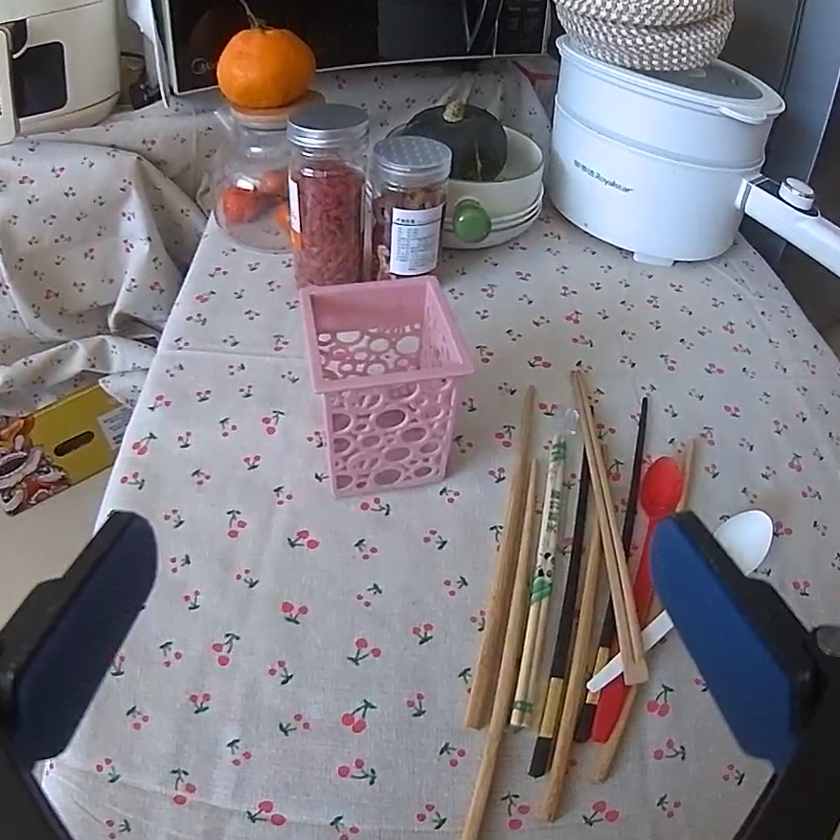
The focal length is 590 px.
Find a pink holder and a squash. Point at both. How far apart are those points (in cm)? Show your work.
Pink holder: pixel (386, 344), depth ~ 34.9 cm
Squash: pixel (263, 67), depth ~ 42.1 cm
Difference in the image plane ~ 24.2 cm
Depth difference = 42.1 - 34.9 = 7.2 cm
Straight-line distance = sqrt(difference in the image plane**2 + depth difference**2) = sqrt(24.2**2 + 7.2**2) = 25.2 cm
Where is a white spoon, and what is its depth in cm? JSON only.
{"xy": [742, 534], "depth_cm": 29.9}
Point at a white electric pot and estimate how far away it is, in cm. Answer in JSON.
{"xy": [652, 158], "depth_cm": 45.3}
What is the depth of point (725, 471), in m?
0.349
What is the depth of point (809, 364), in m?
0.430
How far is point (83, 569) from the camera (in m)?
0.082
